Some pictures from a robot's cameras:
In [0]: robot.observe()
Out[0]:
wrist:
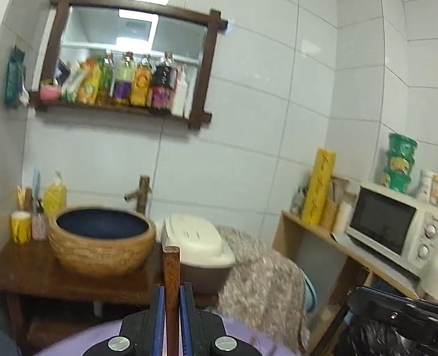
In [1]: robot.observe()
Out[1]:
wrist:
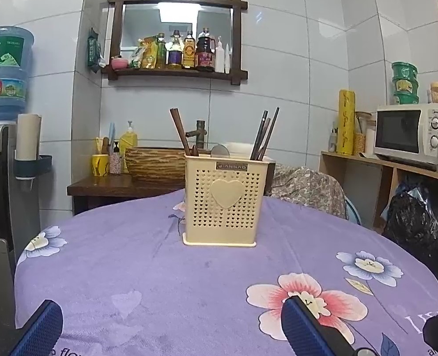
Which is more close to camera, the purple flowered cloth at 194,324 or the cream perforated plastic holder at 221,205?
The purple flowered cloth sits closer.
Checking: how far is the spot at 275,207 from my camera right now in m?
It's 0.776 m away.
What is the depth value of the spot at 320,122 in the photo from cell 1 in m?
Approximately 1.556 m.
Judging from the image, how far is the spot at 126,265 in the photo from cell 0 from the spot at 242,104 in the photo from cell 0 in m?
Somewhere around 0.873 m.
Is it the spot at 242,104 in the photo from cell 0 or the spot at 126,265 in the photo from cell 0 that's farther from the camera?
The spot at 242,104 in the photo from cell 0 is further away.
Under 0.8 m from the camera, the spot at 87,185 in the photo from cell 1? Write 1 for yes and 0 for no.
0
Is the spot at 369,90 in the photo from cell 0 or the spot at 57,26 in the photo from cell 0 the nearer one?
The spot at 57,26 in the photo from cell 0 is closer to the camera.
